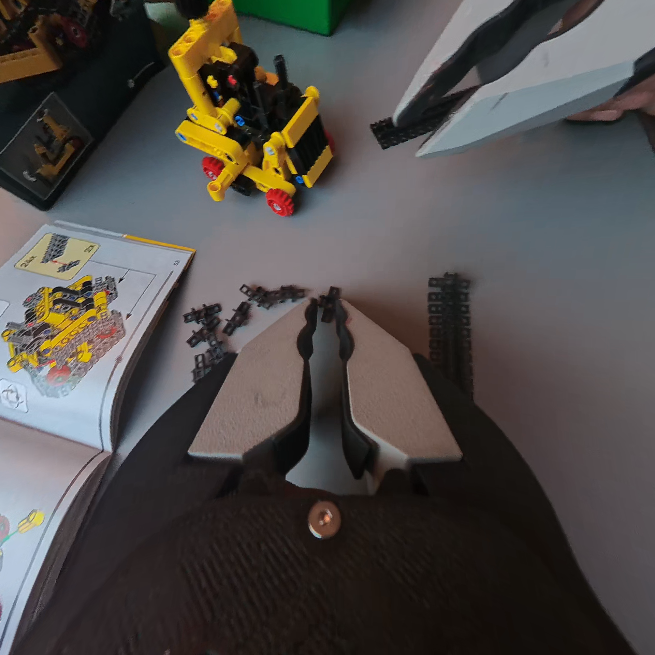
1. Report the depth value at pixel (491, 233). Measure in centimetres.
16.0
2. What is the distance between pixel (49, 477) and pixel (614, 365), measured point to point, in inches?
11.1
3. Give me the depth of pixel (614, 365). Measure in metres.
0.139
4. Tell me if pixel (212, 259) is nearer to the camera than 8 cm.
Nope.
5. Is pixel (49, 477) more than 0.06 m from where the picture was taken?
Yep.
